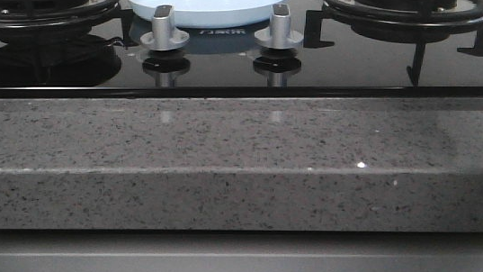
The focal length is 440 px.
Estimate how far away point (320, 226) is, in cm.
24.5
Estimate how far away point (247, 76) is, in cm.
85.8
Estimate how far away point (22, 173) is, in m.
0.236
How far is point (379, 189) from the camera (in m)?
0.236
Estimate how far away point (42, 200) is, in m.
0.242
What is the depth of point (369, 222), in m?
0.243
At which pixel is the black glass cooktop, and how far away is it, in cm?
(216, 63), 85.2 cm
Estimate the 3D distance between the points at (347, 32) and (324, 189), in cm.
63.4
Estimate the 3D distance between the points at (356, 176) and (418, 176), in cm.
3.2
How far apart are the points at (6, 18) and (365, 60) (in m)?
0.633
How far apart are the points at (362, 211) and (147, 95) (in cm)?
16.0
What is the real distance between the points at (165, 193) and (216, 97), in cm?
9.4
